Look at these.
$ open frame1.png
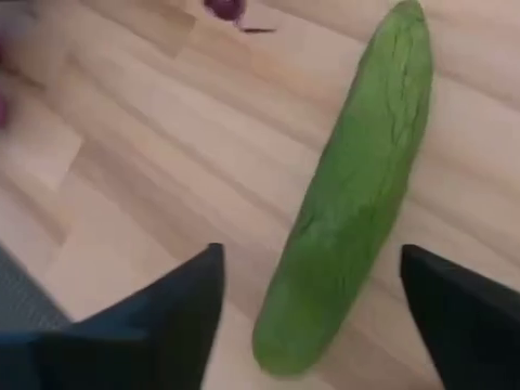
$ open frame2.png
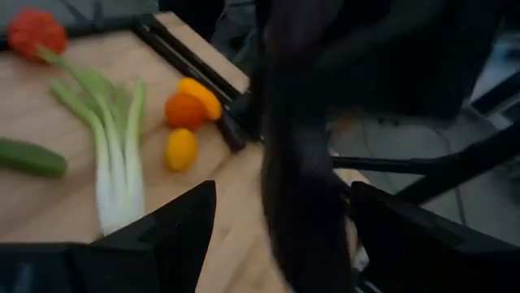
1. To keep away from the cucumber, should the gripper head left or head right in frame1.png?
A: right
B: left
B
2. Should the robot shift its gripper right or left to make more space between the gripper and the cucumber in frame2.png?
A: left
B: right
B
